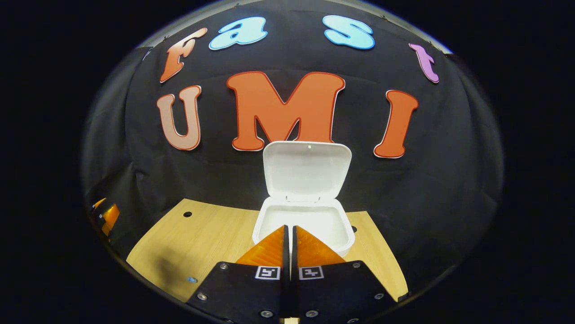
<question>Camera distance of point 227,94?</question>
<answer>37.7 centimetres</answer>
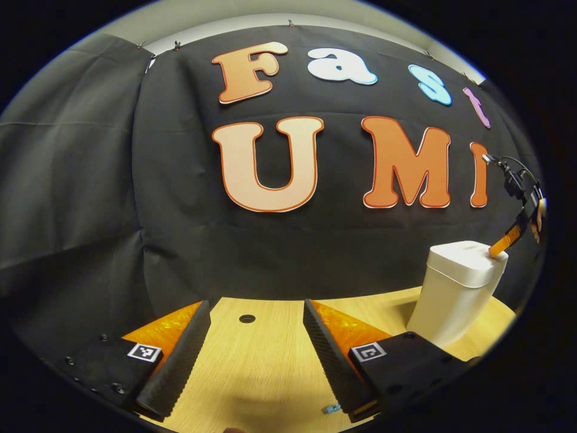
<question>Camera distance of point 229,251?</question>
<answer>60.8 centimetres</answer>
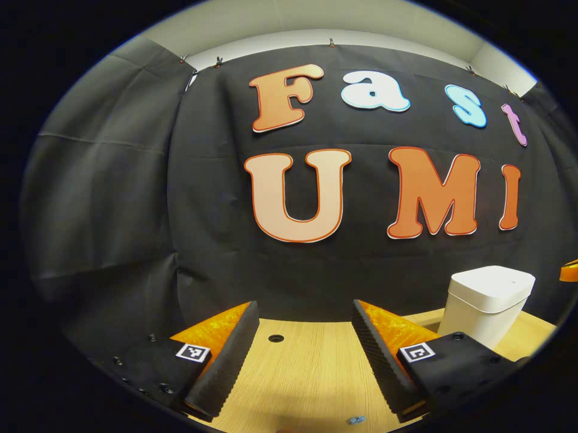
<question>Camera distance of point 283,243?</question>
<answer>60.5 centimetres</answer>
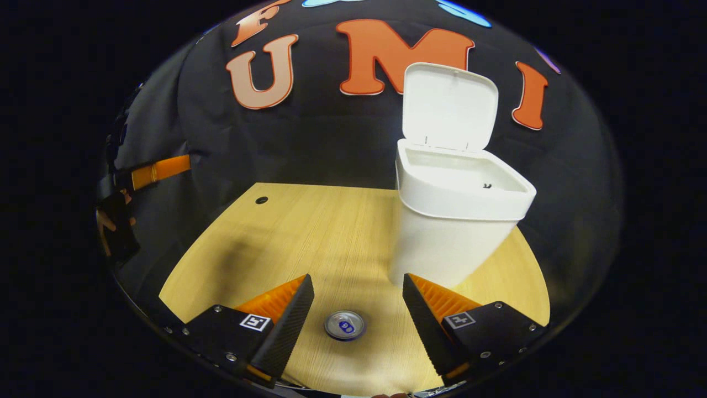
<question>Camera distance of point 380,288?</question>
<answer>34.4 centimetres</answer>
